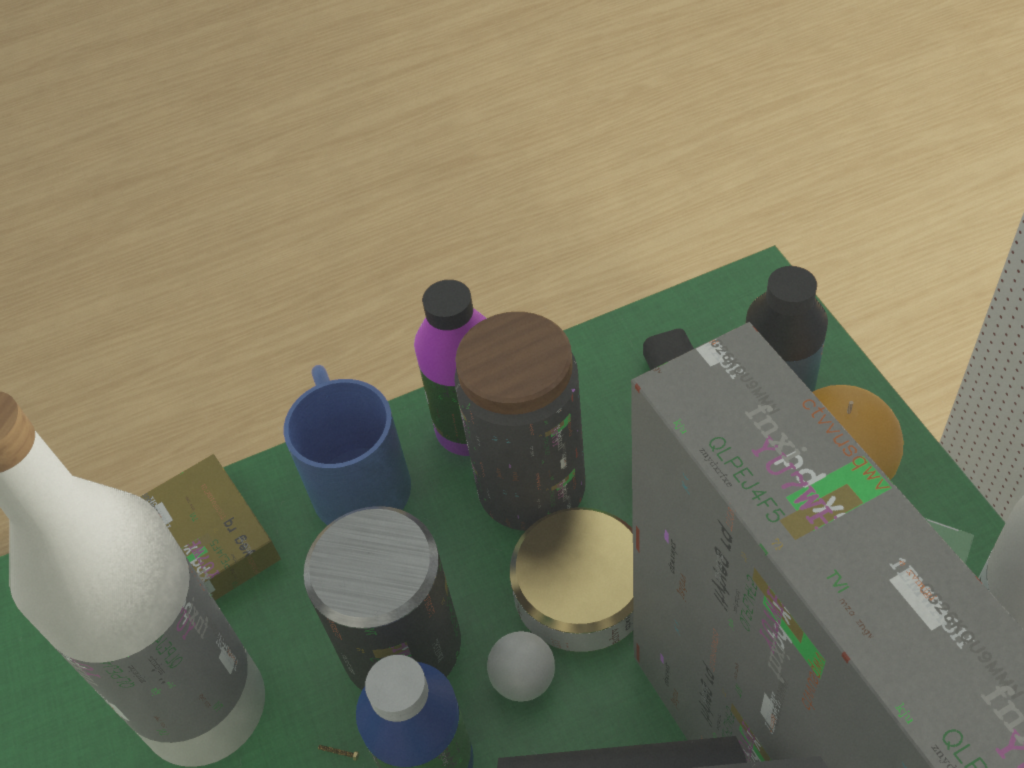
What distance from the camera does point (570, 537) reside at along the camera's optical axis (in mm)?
718

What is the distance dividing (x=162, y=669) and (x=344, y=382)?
0.737 feet

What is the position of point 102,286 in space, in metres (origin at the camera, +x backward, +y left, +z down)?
(-1.799, 0.630, -0.150)

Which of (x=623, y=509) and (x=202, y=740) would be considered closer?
(x=202, y=740)

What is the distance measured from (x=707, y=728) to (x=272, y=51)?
177.3cm

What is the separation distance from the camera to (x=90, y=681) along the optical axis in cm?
59.7

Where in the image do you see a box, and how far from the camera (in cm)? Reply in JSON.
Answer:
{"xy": [213, 526], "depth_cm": 75.5}

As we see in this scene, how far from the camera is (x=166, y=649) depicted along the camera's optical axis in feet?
1.91

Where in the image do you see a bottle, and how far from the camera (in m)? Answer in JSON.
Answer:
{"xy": [412, 717], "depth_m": 0.590}

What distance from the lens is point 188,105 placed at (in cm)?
204.5

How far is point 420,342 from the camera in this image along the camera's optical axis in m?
0.73

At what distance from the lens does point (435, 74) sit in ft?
6.68

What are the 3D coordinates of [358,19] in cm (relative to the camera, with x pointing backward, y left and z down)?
(-215.1, 28.2, -67.0)

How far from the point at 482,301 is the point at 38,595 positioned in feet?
3.98

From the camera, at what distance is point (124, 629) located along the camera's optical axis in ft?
1.81

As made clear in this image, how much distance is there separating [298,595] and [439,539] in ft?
0.32

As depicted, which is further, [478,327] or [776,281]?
[776,281]

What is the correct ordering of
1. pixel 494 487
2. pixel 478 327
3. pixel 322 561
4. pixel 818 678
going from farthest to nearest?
pixel 494 487 > pixel 478 327 > pixel 322 561 > pixel 818 678

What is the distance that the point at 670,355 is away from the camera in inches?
31.87
